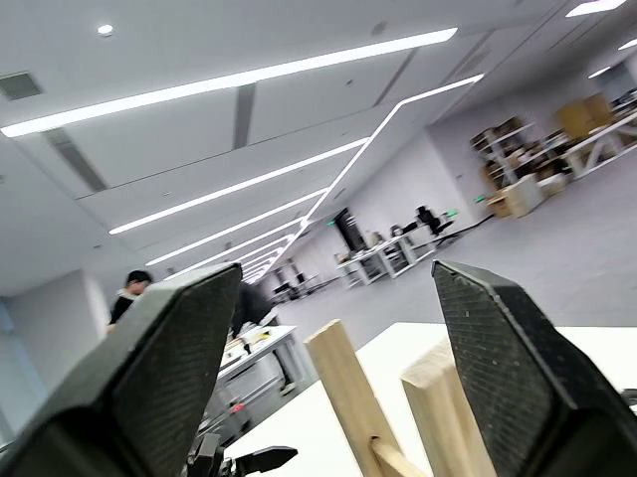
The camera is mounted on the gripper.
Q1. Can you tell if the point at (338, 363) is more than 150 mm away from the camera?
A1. Yes.

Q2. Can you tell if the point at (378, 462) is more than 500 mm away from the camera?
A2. No.

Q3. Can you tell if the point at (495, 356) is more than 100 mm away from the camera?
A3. No.

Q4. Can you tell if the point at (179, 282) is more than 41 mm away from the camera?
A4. Yes.

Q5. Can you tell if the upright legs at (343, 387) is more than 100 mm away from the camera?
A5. Yes.

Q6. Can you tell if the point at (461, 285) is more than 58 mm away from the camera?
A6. Yes.

